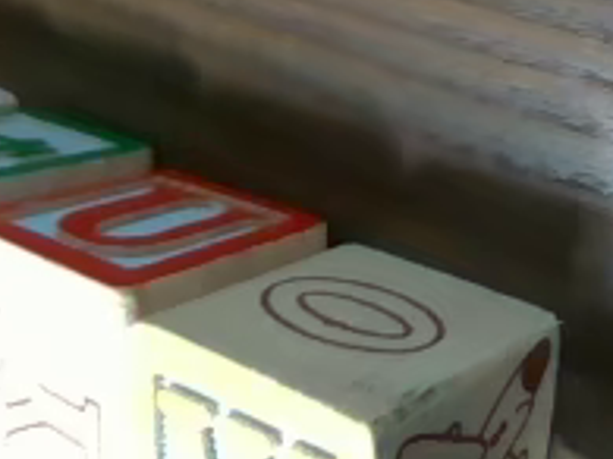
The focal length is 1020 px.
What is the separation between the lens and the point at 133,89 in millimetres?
137

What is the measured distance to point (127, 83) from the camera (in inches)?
5.43

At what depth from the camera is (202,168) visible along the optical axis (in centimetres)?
13.2

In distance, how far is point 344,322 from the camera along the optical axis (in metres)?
0.10

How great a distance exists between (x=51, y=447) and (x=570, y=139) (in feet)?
0.20

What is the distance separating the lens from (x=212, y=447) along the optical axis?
0.09 metres

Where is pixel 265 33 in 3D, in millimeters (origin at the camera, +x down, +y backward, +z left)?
(-23, -119, 4)

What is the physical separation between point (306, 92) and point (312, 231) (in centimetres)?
1.6

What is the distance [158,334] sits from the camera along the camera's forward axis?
0.09 m

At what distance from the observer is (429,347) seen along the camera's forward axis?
0.304 ft

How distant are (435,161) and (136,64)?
0.05 meters

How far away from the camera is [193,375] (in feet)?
0.30

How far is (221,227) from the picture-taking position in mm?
114

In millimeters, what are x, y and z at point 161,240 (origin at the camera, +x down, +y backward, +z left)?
(1, -110, 14)

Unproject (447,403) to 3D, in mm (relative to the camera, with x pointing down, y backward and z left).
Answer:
(15, -86, -12)

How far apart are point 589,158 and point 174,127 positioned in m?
0.06

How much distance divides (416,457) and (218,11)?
6.2 cm
